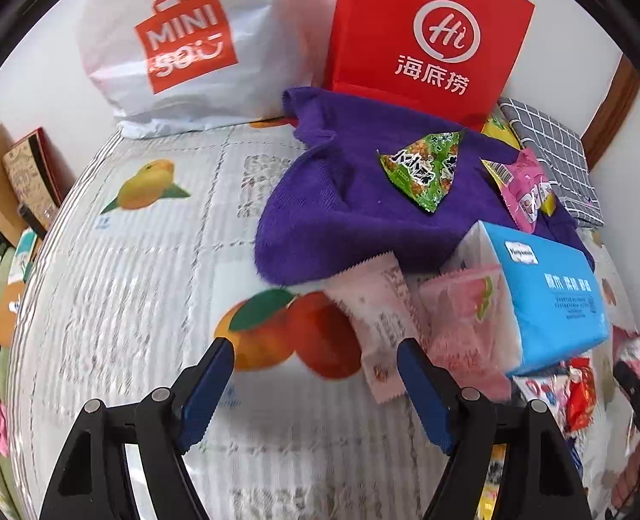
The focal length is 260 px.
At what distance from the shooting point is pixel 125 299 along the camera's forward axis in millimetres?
130

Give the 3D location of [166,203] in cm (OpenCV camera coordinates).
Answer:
(-11.9, -4.5, 17.5)

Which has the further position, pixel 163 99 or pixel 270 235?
pixel 163 99

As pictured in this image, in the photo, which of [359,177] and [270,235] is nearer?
[270,235]

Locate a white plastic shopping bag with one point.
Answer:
(185, 50)

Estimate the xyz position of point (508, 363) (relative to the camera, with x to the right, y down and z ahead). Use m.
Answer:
(0.092, 0.049, 0.095)

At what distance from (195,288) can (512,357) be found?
0.575ft

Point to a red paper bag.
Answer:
(427,46)

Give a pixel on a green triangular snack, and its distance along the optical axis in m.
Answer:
(427, 169), 0.191 m

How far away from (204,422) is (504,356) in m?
0.13

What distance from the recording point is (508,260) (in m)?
0.11

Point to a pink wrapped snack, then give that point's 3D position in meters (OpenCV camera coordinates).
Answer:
(525,190), at (0.220, -0.077, 0.209)

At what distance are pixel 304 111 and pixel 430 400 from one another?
25.3 centimetres

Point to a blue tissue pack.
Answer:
[550,301]

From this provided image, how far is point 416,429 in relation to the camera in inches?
4.48

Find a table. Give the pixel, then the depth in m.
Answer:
[121, 301], 0.129 m

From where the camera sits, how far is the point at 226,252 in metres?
0.16

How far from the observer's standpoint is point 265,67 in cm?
19.7

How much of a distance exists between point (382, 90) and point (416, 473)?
0.35 meters

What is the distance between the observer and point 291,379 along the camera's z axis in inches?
4.82

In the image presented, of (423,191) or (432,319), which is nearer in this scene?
(432,319)

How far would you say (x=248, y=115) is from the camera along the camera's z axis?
245mm

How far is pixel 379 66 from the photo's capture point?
228mm
